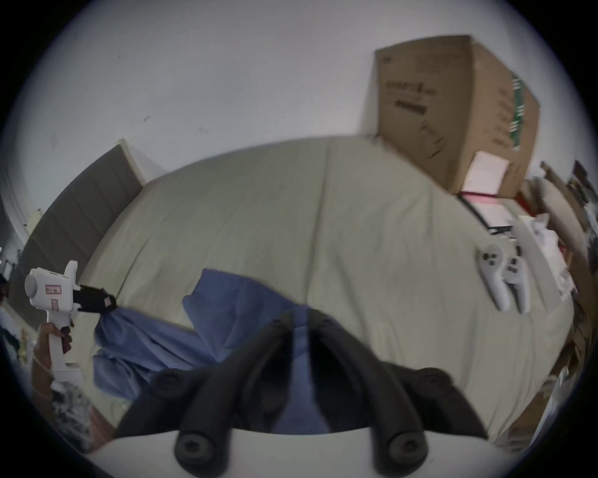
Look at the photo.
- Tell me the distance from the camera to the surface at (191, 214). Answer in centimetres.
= 45.2
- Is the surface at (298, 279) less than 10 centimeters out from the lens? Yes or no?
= no
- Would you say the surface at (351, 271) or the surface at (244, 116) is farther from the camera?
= surface at (244, 116)
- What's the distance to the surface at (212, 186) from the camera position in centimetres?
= 55.1
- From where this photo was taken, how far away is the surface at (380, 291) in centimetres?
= 24.1
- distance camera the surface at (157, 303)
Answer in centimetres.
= 26.6
